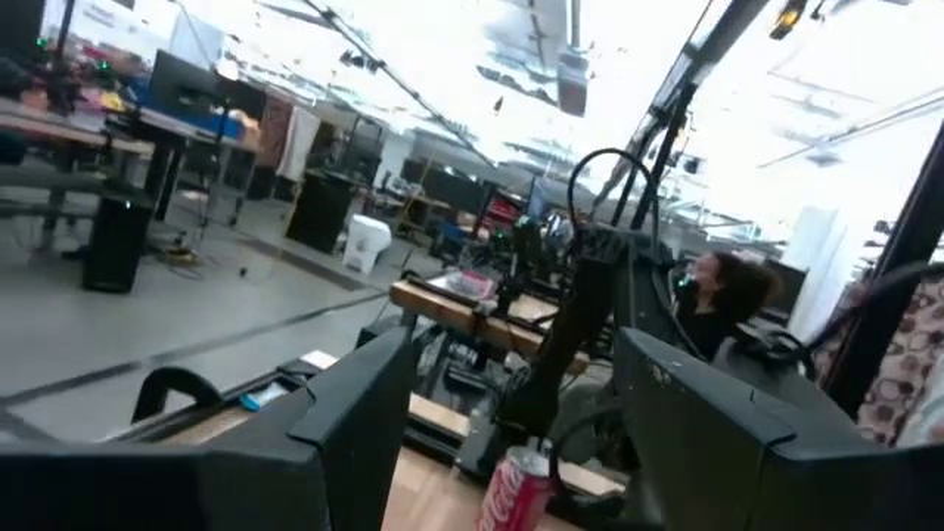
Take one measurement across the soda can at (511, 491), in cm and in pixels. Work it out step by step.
True size: about 6.1 cm
Edges: (490, 484), (544, 504)
Apparent size = sqrt((544 - 490)^2 + (504 - 484)^2) = 58 px
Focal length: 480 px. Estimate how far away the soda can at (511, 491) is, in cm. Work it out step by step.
Depth = focal length * true size / apparent size = 480 * 6.1 / 58 = 50.5 cm
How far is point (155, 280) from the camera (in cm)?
335.3
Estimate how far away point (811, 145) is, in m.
4.35
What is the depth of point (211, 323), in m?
3.01
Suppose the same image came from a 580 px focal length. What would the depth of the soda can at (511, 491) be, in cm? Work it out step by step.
Depth = focal length * true size / apparent size = 580 * 6.1 / 58 = 61.0 cm
